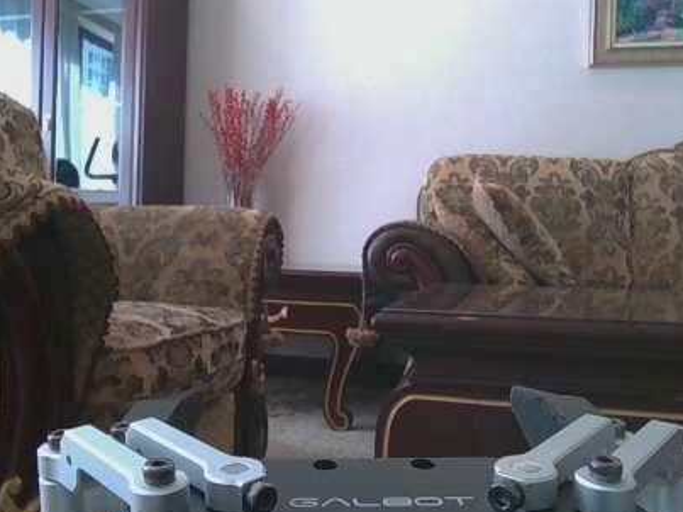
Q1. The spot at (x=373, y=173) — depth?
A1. 2.80 meters

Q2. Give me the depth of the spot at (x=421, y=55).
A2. 2.76 meters

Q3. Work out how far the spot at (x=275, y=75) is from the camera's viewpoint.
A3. 2.88 meters

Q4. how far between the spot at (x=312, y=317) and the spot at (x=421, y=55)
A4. 1.31 meters

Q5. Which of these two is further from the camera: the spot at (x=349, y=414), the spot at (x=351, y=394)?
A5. The spot at (x=351, y=394)

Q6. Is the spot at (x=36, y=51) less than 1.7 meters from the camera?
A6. No

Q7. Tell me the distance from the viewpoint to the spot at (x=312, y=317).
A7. 2.05 meters

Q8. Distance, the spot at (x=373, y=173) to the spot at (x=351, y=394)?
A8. 0.93 meters

